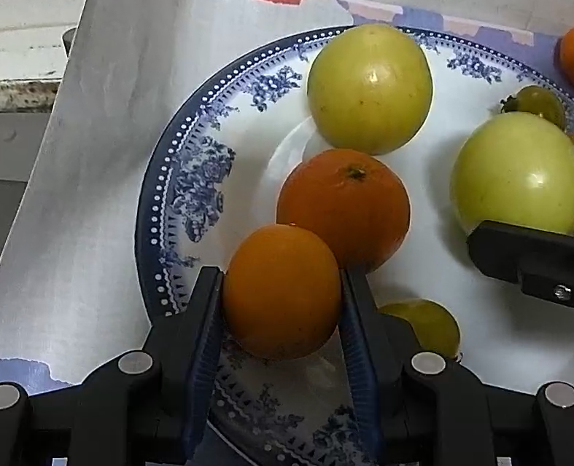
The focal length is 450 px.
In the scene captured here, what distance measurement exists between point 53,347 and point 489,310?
156 millimetres

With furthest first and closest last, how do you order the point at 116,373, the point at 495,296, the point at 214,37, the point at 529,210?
1. the point at 214,37
2. the point at 495,296
3. the point at 529,210
4. the point at 116,373

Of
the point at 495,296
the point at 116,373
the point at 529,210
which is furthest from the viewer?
the point at 495,296

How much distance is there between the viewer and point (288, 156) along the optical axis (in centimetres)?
17.4

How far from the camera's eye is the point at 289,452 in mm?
110

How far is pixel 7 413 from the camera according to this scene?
0.215 feet

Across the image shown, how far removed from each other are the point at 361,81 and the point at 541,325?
4.33 inches

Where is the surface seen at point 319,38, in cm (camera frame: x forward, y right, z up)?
(20.5, 1.6, 9.5)

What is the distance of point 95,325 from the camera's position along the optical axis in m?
0.144

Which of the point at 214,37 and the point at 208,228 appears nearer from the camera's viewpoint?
the point at 208,228

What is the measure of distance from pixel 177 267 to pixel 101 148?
0.169ft

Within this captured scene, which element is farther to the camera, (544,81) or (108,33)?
(544,81)

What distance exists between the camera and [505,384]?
130 millimetres

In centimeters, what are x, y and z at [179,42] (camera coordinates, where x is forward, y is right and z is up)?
(18.5, -4.9, 8.5)

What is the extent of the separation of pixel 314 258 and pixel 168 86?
0.110 m

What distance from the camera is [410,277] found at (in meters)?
0.151

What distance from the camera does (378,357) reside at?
8.7 centimetres

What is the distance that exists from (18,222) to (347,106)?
0.119 meters

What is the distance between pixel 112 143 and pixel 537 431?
0.155 m

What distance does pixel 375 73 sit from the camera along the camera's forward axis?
0.149 metres

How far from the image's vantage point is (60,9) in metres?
0.221

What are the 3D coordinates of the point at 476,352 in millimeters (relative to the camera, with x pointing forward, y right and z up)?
(137, 62, -41)
